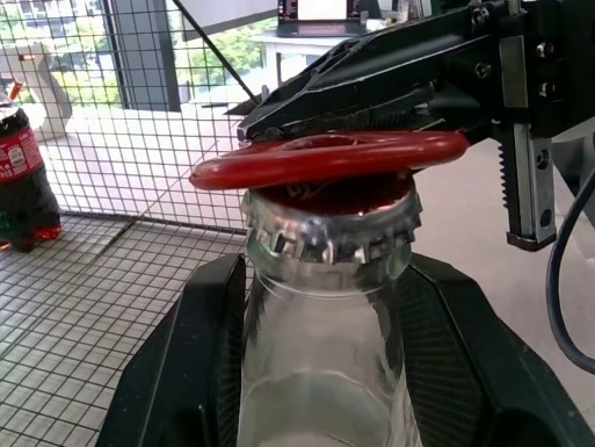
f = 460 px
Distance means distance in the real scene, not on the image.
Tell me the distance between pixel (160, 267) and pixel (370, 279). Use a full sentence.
Pixel (160, 267) and pixel (370, 279) are 0.292 meters apart.

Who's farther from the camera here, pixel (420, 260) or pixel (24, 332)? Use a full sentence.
Ranking pixel (420, 260) and pixel (24, 332) by depth, the farther comes out as pixel (24, 332).

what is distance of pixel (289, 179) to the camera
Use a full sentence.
From the viewpoint of this photo, pixel (289, 179) is 0.067 meters away.

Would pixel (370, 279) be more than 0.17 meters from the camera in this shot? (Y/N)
N

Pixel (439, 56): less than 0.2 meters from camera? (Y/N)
Y

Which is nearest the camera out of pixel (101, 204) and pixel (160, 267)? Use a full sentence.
Pixel (101, 204) and pixel (160, 267) differ in depth, and the closer of them is pixel (160, 267).

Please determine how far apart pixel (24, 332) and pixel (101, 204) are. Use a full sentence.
As the crow flies, pixel (24, 332) to pixel (101, 204) is 0.169 meters.

